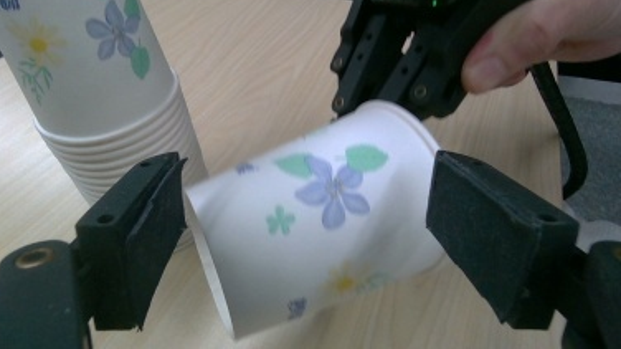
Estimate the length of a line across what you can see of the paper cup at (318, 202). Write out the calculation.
True span ≈ 5.7 cm
Endpoints: (295, 141), (353, 295)
Span in the image = √((353 − 295)² + (295 − 141)²) = 165 px
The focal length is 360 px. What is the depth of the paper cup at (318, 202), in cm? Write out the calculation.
Depth = focal length × true span ÷ span in the image = 360 × 5.7 ÷ 165 = 12.4 cm
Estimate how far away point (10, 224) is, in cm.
25.5
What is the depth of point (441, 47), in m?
0.137
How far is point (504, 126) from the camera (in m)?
0.291
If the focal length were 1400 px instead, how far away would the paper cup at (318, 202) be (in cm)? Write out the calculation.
Depth = focal length × true span ÷ span in the image = 1400 × 5.7 ÷ 165 = 48.4 cm
